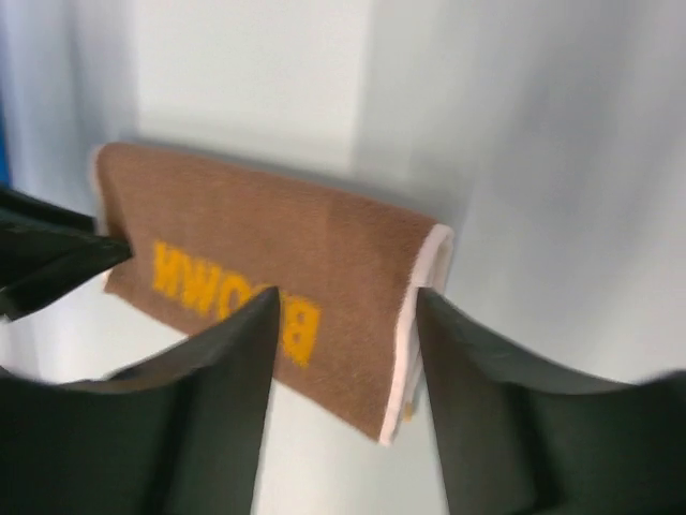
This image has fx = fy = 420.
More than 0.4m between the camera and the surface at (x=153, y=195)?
Nope.
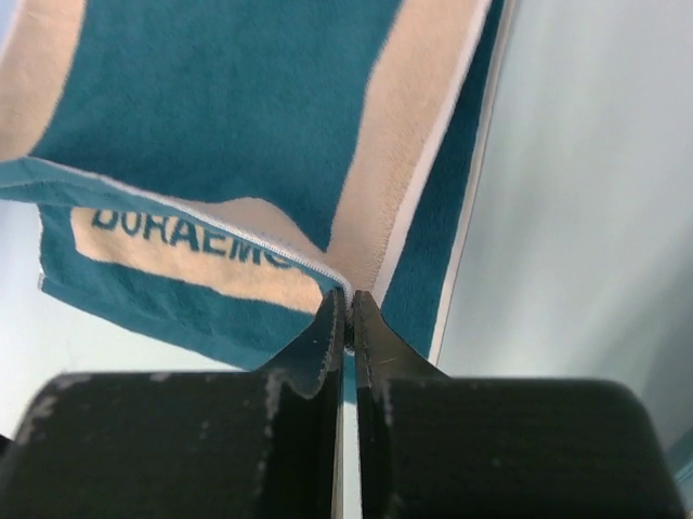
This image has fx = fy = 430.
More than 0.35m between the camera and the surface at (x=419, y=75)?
Nope.
